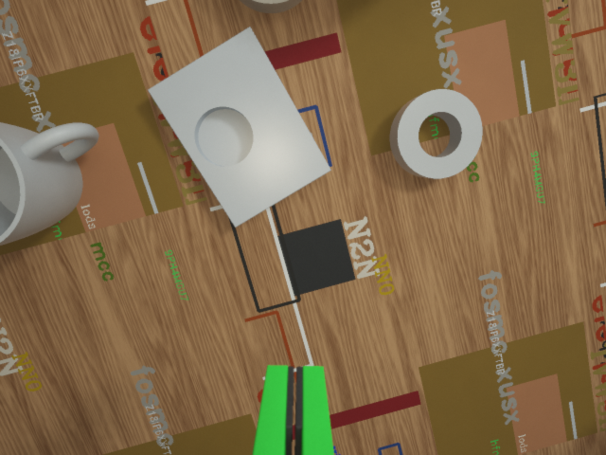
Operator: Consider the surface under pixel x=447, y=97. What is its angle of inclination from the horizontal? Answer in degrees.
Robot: About 0 degrees.
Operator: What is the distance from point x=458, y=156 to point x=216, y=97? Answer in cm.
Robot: About 18 cm.
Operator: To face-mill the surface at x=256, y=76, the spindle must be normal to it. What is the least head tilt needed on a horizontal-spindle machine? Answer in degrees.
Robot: About 90 degrees.
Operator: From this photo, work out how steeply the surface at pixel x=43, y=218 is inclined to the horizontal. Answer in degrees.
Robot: About 88 degrees.
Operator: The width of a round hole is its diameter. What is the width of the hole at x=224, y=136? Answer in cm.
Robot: About 4 cm.
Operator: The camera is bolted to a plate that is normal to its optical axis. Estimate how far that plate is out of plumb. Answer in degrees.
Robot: About 80 degrees.
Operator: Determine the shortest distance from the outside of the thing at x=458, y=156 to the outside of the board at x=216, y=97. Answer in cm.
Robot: About 5 cm.
